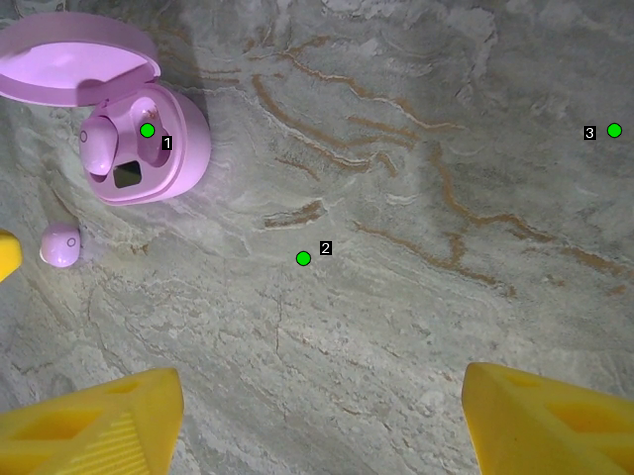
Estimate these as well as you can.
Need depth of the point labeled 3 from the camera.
8.7 centimeters
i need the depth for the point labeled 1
13.6 centimeters
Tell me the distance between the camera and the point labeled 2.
12.9 centimeters
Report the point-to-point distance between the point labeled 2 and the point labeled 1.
7.2 centimeters
